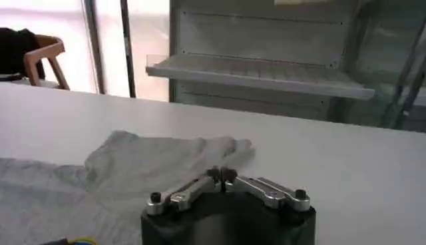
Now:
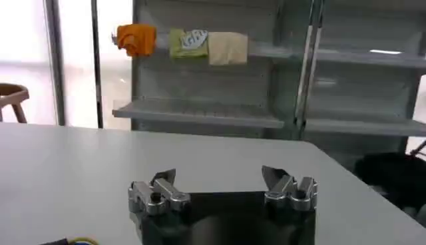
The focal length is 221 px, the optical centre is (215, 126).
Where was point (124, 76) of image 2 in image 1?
[161, 24]
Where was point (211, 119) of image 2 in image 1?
[269, 83]
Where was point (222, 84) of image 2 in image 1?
[283, 36]
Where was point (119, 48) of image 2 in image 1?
out of view
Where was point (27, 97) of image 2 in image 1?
[62, 50]
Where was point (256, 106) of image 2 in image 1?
[326, 66]
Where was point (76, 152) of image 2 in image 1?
[62, 148]
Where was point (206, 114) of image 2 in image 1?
[262, 75]
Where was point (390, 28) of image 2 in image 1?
out of view
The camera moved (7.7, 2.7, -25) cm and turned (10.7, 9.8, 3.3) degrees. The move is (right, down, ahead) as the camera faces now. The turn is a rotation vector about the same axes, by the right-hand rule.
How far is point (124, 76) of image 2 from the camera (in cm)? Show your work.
Match in image 1: (161, 24)
Lens distortion: small
Without the rotation = (161, 24) rotated by (-10.7, -9.8, -3.3) degrees = (119, 71)
Parallax in x = 119 − 124 = -5 px, too small to triangulate
Depth by eye ≈ 165.6 cm
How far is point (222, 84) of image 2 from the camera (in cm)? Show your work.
Match in image 1: (283, 36)
Lens distortion: small
Without the rotation = (283, 36) rotated by (-10.7, -9.8, -3.3) degrees = (237, 81)
Parallax in x = 237 − 222 = 15 px
Pixels from centre = 237 − 215 = 22 px
Depth = (focal length × move right − pixels from centre × move ahead) / parallax = (221 × 7.7 − 22 × (-25)) / 15 = (1701.7 − (-550)) / 15 = 2251.7 / 15 = 150.1 cm
